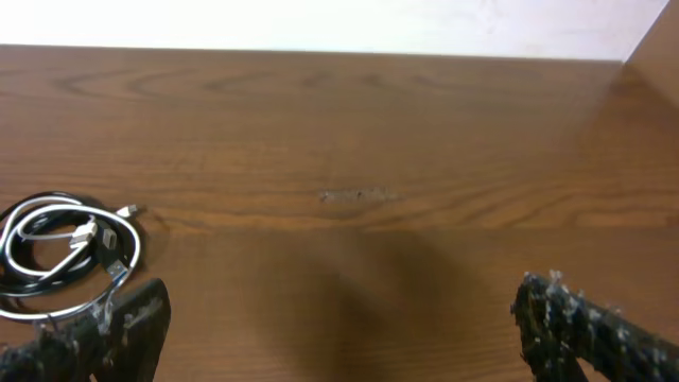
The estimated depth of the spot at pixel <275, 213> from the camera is 335 mm.
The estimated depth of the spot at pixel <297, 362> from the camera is 249 mm.
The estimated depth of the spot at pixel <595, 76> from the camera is 546 mm.
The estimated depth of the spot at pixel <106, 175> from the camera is 354 mm.
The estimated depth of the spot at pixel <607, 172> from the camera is 402 mm.
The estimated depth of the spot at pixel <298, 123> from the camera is 426 mm.
